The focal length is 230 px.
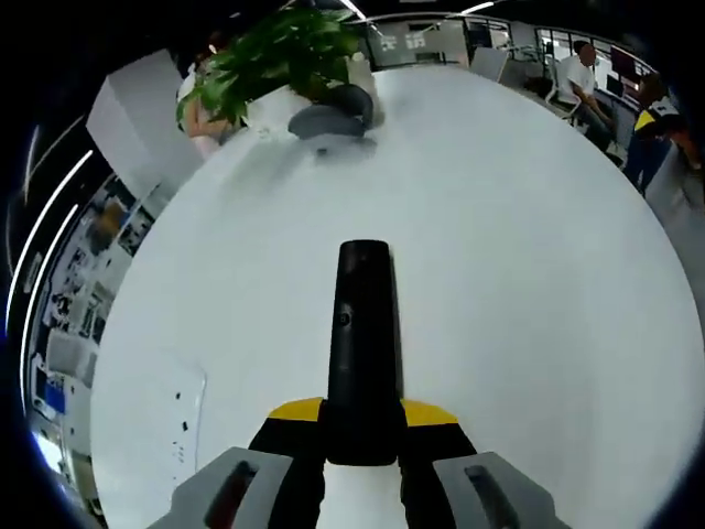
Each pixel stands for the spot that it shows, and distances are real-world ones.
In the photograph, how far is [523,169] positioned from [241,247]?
35.2 cm

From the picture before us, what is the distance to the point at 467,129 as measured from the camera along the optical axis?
0.276 meters

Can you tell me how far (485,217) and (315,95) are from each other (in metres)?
0.346

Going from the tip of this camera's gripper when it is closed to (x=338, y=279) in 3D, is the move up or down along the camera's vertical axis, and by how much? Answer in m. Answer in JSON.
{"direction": "up", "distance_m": 0.053}

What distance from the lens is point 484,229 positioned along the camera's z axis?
176 mm

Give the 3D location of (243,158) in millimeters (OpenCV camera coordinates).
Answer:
(-299, -309, 458)

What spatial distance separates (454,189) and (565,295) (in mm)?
147

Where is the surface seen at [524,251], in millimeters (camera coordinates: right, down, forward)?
(130, -25, 156)

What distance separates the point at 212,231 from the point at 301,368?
0.909 ft

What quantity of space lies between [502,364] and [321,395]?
0.395 feet

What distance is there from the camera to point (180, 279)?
264mm

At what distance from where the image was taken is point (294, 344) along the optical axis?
0.166m

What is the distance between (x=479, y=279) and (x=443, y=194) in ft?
0.330

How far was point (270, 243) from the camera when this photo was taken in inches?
9.30

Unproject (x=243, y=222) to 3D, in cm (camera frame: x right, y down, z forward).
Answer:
(-16.5, -8.3, 27.9)

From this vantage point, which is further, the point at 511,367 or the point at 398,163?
the point at 398,163

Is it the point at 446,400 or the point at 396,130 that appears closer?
the point at 446,400

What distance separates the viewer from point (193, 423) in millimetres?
145

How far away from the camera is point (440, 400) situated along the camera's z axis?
0.122 metres

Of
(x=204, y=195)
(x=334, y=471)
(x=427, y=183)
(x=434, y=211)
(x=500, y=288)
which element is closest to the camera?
(x=334, y=471)

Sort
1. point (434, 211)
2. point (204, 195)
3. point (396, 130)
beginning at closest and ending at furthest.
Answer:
point (434, 211), point (396, 130), point (204, 195)

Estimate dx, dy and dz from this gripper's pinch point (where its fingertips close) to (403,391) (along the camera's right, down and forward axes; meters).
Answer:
(0.026, 0.016, 0.007)

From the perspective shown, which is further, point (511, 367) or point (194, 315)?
point (194, 315)

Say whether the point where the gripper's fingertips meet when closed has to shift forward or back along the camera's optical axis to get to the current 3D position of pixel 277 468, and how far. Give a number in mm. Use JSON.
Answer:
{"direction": "back", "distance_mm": 74}

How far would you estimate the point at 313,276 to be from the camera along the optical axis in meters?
0.196

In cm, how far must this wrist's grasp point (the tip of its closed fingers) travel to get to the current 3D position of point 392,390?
2.2

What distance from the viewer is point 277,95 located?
0.940 feet
